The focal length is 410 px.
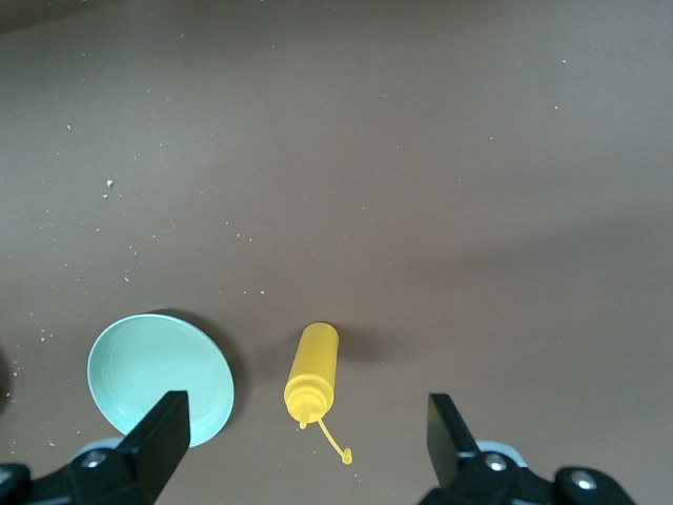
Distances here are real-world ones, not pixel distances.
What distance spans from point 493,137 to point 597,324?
25.9 cm

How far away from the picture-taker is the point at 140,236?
1.667ft

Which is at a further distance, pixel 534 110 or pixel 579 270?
pixel 579 270

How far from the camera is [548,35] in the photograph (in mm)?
418

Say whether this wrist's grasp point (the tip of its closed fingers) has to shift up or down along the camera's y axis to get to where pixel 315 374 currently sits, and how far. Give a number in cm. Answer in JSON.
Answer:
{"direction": "down", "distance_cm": 5.6}

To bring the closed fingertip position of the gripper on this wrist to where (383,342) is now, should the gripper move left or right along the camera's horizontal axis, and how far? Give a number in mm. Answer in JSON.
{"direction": "right", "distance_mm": 66}

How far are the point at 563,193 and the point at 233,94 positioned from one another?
0.387 m

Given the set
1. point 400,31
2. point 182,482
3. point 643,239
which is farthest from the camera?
point 182,482

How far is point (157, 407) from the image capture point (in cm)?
13.4

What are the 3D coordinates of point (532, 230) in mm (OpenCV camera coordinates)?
(222, -27, 466)

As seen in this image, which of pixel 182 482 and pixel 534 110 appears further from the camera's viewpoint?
pixel 182 482

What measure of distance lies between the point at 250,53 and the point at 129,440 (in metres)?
0.431

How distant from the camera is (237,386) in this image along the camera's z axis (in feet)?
1.803

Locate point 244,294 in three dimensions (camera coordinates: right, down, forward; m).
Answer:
(-0.120, 0.050, 0.515)

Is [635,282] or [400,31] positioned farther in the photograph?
[635,282]

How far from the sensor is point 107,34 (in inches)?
17.85

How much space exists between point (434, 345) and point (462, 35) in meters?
0.354

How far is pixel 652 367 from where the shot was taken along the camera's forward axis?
49.3 cm

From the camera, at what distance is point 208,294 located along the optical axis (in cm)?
51.9

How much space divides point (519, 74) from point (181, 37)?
1.217 ft

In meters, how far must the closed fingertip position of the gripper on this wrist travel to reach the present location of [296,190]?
0.344

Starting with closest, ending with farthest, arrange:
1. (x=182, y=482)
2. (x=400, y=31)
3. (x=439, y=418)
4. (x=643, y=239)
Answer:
(x=439, y=418) → (x=400, y=31) → (x=643, y=239) → (x=182, y=482)

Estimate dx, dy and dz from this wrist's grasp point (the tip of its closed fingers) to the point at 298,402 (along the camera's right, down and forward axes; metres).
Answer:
(-0.027, 0.078, 0.213)

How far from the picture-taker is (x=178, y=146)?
0.477 metres

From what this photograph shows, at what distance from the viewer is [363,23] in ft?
1.409

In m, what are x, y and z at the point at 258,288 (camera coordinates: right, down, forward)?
(-0.102, 0.043, 0.512)

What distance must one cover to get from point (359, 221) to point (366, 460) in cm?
33.3
